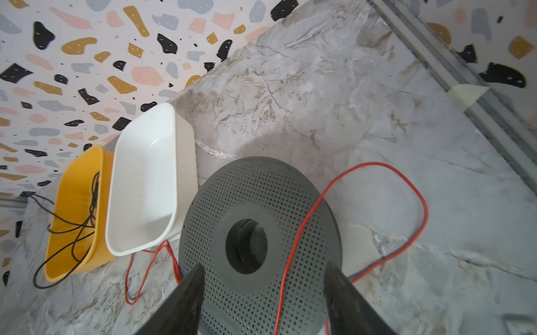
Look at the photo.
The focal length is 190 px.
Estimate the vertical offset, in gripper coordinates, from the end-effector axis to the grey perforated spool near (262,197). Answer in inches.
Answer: 1.7 down
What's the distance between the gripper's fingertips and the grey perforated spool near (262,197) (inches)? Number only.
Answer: 5.0
